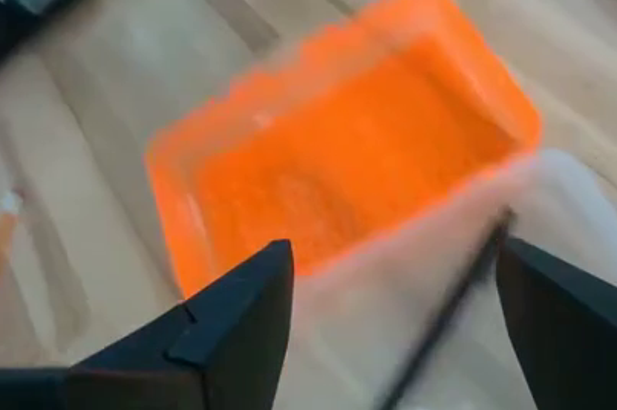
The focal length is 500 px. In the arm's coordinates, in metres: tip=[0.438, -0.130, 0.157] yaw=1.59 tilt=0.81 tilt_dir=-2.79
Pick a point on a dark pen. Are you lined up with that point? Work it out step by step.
Dark pen: at (438, 320)
Where the gripper would land, going straight down: (485, 334)
Gap right in the image ~ -0.023 m
Gap up in the image ~ 0.007 m
Image right, in the arm's axes = (cos(yaw), sin(yaw)) = (cos(1.59), sin(1.59)) = (-0.019, 1.000)
Image up, in the arm's axes = (-sin(yaw), cos(yaw)) = (-1.000, -0.019)
Move = gap right * image right + gap up * image up = -0.023 * (-0.019, 1.000) + 0.007 * (-1.000, -0.019) = (-0.007, -0.023) m
Goal = tip + move = (0.438, -0.130) + (-0.007, -0.023) = (0.431, -0.153) m
Distance to move = sqrt((-0.007)**2 + (-0.023)**2) = 0.024 m
Lined up (within 0.02 m)? 0.024 >= 0.02, so no
